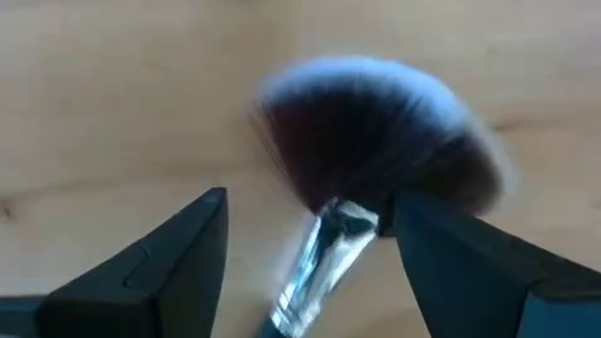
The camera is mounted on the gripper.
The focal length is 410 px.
sideways alignment to the makeup brush @ 371,133 ... right by 1.6 cm
the makeup brush @ 371,133 axial distance ahead of gripper ... 1.6 cm
